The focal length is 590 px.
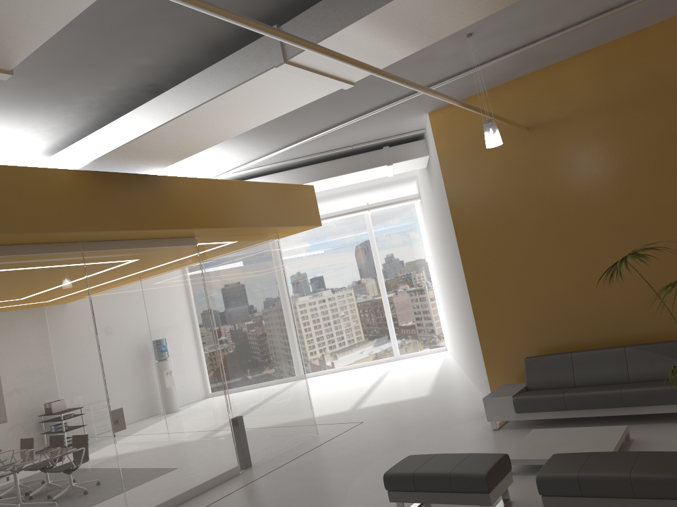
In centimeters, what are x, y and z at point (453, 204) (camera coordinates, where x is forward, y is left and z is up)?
(868, -171, 72)

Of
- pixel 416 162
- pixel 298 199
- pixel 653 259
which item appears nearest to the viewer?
pixel 653 259

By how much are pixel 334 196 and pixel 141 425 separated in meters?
8.39

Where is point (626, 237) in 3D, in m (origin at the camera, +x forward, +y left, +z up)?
(7.38, -3.62, 0.20)

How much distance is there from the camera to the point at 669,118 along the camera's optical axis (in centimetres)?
703

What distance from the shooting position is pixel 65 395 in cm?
625

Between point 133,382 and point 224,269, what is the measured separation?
85.2 inches

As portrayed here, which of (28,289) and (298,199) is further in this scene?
(298,199)

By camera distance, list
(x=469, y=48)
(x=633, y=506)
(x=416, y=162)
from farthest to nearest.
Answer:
(x=416, y=162)
(x=469, y=48)
(x=633, y=506)

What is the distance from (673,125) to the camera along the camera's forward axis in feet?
23.0

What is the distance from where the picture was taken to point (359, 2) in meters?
4.34

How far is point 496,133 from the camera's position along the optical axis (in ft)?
20.0

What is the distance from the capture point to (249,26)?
140 inches

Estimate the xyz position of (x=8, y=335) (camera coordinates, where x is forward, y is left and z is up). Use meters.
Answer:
(5.92, 3.33, -0.83)

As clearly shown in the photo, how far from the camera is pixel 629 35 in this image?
23.7ft

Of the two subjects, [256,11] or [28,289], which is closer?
[256,11]

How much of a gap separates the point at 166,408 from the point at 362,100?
462cm

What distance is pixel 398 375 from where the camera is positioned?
13.8 metres

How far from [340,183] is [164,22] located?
6.21 m

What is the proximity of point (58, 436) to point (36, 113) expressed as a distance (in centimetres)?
334

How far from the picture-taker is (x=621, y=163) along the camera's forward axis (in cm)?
736

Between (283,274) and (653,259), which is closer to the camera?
(653,259)

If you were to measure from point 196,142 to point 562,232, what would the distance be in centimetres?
484
